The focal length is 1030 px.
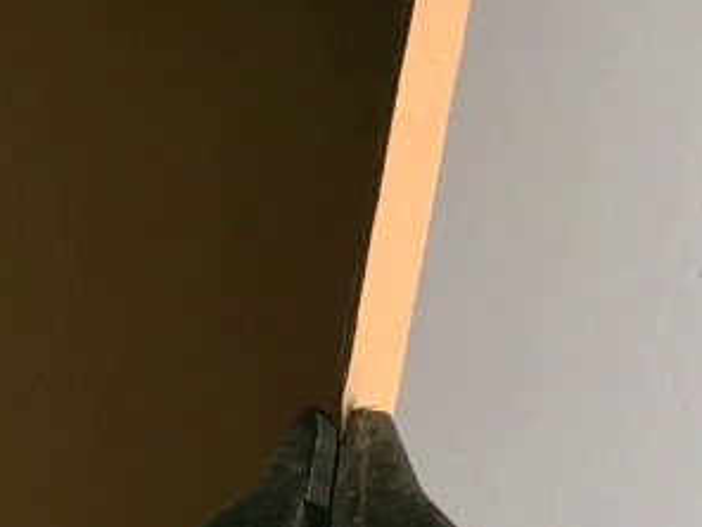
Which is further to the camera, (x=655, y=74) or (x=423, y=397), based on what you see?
(x=423, y=397)

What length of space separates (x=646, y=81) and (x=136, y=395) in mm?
452

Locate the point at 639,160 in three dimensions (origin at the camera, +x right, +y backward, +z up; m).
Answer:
(0.164, -0.581, 0.058)

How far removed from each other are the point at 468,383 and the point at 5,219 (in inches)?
17.34

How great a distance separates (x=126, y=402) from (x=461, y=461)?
0.448 m

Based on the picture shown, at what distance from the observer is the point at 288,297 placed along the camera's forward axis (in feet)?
0.628

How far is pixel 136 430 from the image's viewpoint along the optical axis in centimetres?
19.4

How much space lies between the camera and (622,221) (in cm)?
58.6

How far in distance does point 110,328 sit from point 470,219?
0.424 meters

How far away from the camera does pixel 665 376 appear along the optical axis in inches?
23.22

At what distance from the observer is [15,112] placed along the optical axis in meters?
0.204

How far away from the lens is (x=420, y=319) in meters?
0.615

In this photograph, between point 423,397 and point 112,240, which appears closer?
point 112,240

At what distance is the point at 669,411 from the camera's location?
591 millimetres

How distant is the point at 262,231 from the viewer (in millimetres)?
194

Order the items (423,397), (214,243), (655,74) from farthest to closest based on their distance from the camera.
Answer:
1. (423,397)
2. (655,74)
3. (214,243)

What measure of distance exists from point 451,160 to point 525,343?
0.116m

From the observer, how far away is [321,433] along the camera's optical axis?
130 millimetres

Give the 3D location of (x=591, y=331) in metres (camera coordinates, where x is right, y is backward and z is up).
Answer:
(0.141, -0.596, -0.040)

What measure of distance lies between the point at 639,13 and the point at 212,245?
1.454 feet

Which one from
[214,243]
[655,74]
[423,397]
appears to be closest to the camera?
[214,243]

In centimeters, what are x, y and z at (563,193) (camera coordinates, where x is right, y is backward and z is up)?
(12.3, -59.1, 4.0)
